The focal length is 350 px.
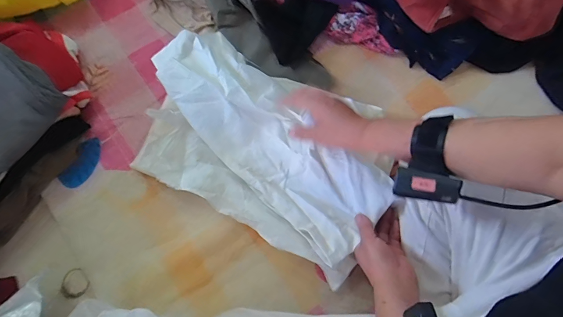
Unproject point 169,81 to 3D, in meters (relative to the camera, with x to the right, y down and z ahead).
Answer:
(-0.173, -0.119, 0.535)

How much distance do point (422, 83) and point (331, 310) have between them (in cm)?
44.0

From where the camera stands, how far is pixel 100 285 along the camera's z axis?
0.541 m

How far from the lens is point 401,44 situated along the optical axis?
0.661 meters

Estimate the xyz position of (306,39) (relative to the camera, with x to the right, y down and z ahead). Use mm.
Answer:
(48, -229, 665)

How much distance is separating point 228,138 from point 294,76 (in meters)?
0.189

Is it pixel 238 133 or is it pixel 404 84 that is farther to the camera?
pixel 404 84

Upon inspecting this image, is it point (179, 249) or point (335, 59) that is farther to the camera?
point (335, 59)

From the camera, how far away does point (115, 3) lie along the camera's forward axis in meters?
0.687

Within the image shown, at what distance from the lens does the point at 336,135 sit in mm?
441

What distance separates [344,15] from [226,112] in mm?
314

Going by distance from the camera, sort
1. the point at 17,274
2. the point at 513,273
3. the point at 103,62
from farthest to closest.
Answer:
1. the point at 103,62
2. the point at 17,274
3. the point at 513,273

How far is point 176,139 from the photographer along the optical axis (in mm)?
576

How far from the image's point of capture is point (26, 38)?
0.569 metres

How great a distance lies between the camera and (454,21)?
63.8 cm

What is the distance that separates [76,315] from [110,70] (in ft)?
1.418

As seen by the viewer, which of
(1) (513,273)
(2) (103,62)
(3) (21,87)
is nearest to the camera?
(1) (513,273)

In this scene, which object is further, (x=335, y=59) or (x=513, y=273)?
(x=335, y=59)

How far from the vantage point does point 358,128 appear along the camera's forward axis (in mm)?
429

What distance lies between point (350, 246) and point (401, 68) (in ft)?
1.205

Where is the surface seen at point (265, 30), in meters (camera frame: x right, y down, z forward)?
(-0.031, -0.238, 0.648)

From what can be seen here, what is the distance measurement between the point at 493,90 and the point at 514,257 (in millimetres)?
368

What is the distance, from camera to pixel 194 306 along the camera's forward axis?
528mm
